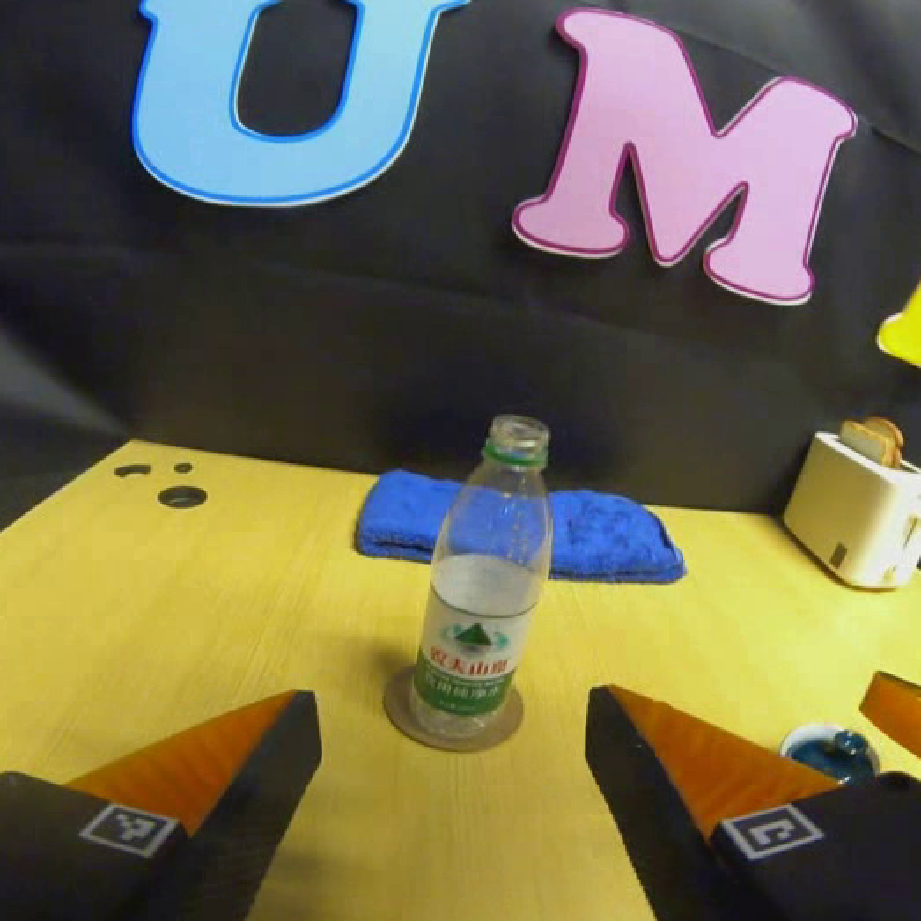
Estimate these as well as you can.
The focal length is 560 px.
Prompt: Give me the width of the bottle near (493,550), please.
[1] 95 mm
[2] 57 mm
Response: [2] 57 mm

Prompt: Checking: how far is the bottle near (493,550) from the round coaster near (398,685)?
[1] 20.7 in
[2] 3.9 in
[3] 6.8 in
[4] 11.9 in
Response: [3] 6.8 in

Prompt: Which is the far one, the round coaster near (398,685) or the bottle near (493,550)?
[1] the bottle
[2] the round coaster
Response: [2] the round coaster

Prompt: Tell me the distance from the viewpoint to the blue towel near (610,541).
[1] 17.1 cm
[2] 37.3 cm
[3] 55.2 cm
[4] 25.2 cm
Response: [3] 55.2 cm

